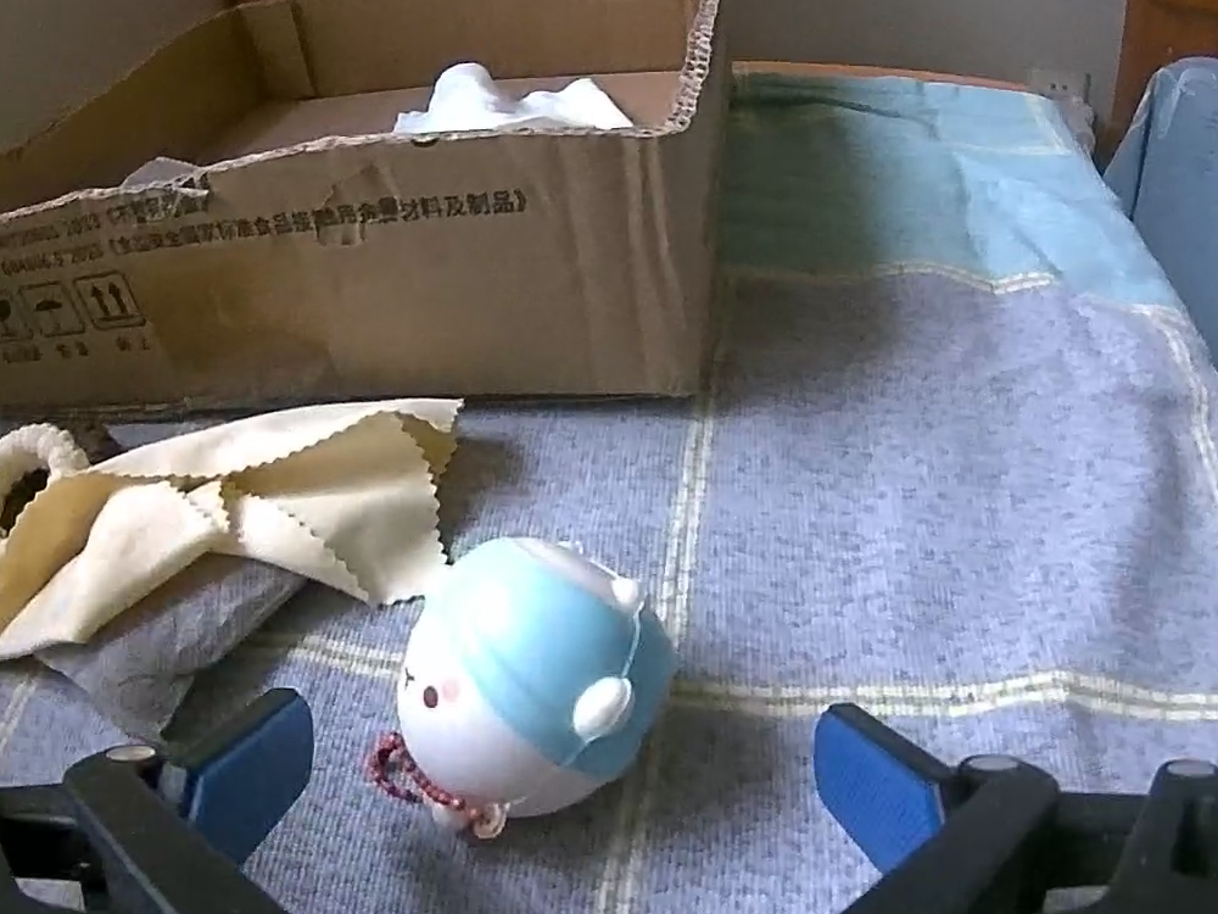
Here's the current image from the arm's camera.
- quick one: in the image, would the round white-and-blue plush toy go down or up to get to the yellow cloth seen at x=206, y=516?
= up
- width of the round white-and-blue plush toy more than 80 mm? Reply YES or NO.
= NO
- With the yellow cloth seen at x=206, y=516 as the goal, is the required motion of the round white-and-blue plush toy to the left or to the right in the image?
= left
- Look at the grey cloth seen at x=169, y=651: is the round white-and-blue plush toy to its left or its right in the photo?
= right
